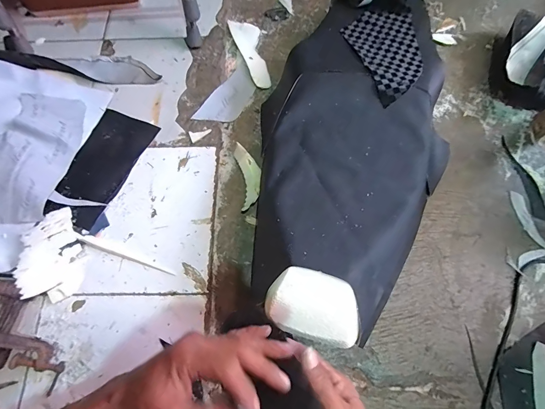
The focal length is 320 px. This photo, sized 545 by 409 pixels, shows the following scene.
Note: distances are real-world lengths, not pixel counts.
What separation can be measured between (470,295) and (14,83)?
991mm

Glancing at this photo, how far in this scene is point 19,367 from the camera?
0.521 metres

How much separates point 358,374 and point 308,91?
49.4 centimetres

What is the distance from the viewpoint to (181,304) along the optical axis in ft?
1.822

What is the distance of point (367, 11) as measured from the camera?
666mm

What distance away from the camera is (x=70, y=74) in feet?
2.340

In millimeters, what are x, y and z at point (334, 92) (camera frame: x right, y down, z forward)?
(112, -202, 576)

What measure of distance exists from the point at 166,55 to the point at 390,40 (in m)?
0.497

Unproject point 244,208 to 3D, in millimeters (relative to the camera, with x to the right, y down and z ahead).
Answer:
(-54, 7, 602)

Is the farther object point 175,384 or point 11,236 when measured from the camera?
point 11,236

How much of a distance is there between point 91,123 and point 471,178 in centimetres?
78.0

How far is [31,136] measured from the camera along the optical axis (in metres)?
0.622

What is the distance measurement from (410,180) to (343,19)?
38.8 centimetres

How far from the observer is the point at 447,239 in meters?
0.578

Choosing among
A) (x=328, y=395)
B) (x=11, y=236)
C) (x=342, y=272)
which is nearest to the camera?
(x=328, y=395)

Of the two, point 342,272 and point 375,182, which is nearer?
point 342,272

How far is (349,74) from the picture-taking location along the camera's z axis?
22.84 inches

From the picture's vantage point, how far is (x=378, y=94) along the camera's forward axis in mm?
564

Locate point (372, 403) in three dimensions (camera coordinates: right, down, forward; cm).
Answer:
(15.8, 31.2, 50.0)

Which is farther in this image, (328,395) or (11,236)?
(11,236)

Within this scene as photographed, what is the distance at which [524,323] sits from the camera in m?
0.524

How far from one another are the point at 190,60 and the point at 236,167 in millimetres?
296

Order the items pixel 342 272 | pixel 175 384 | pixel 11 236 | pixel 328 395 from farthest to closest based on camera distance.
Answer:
pixel 11 236 > pixel 342 272 > pixel 328 395 > pixel 175 384
